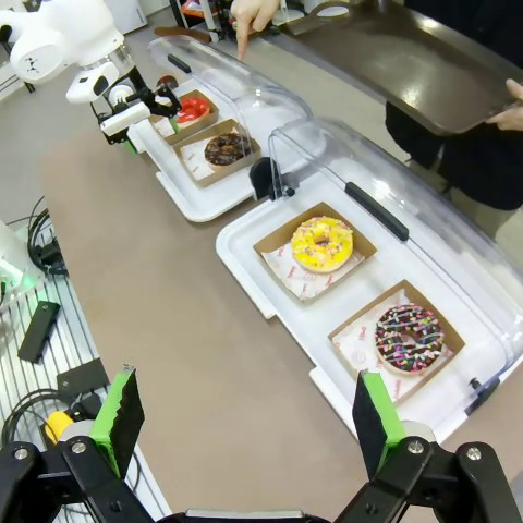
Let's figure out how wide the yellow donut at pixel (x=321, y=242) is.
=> It's about 3.7 inches across.
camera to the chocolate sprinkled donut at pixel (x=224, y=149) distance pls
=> It's roughly 29.8 inches from the lens.
